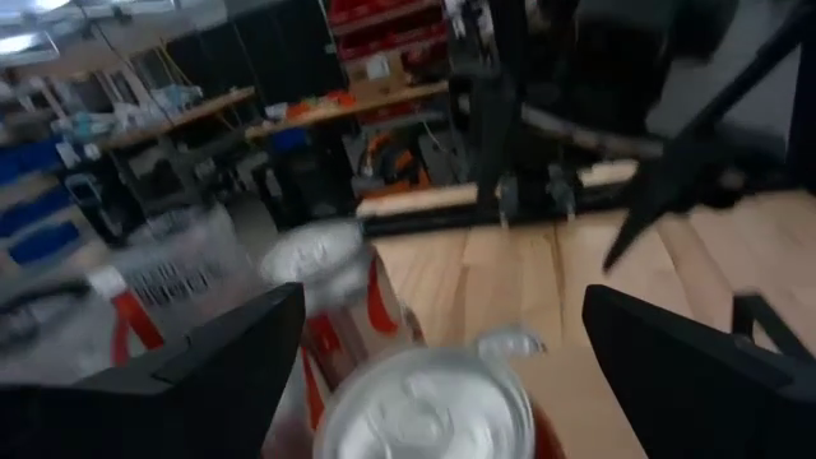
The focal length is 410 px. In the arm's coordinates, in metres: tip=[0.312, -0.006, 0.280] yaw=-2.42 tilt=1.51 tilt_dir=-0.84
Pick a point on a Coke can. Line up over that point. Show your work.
Coke can: at (321, 256)
Going straight down, the gripper lands at: (462, 358)
Error right in the picture ≈ -0.061 m
Error up in the picture ≈ 0.090 m
Picture right, in the arm's axes = (cos(yaw), sin(yaw)) = (cos(-2.42), sin(-2.42)) = (-0.751, -0.661)
Picture up, in the arm's axes = (-sin(yaw), cos(yaw)) = (0.661, -0.751)
Move = error right × picture right + error up × picture up = -0.061 × (-0.751, -0.661) + 0.090 × (0.661, -0.751) = (0.105, -0.027) m
Goal = tip + move = (0.312, -0.006) + (0.105, -0.027) = (0.417, -0.033) m
Distance to move = √(0.105² + (-0.027)²) = 0.108 m
Already lined up (within 0.02 m)? 0.108 ≥ 0.02, so no
